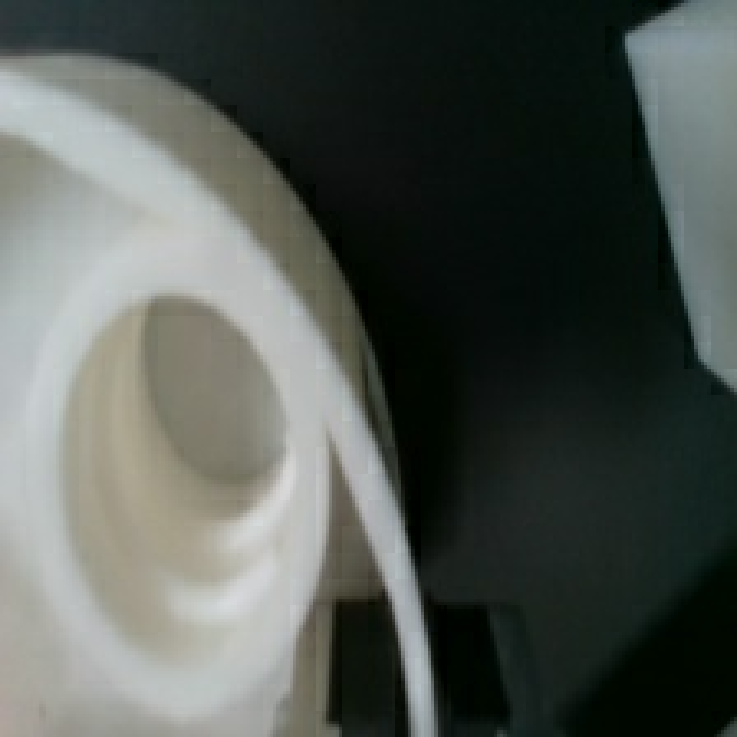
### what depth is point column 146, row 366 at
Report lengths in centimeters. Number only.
7.7

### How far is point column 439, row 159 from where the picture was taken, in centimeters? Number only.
8.2

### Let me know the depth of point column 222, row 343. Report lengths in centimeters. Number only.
7.9

